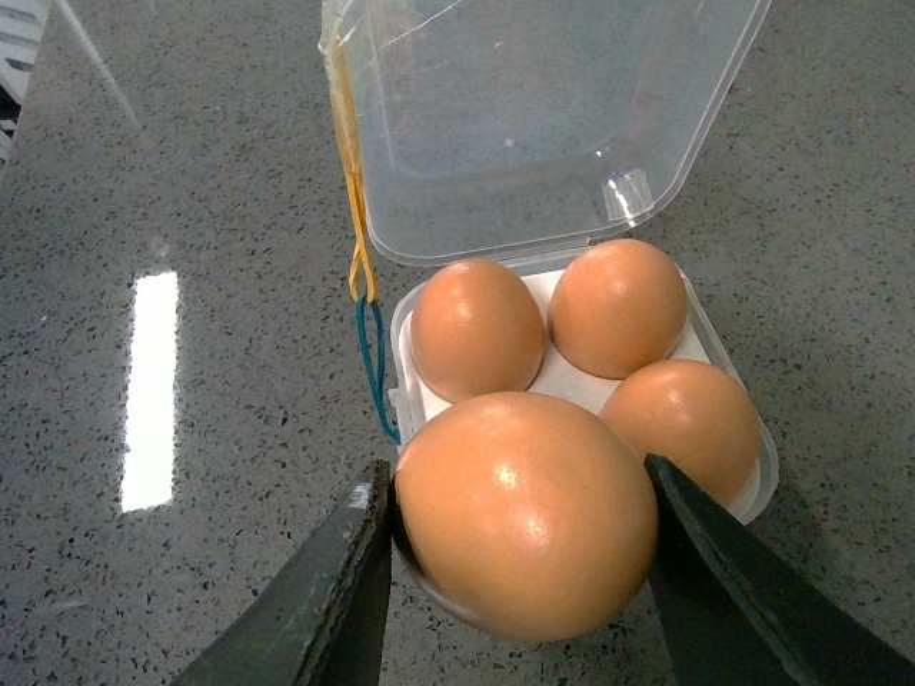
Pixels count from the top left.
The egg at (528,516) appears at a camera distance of 8.1 centimetres.
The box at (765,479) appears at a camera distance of 15.0 centimetres.
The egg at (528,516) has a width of 4.1 centimetres.
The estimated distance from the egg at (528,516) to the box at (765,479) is 10.0 centimetres.
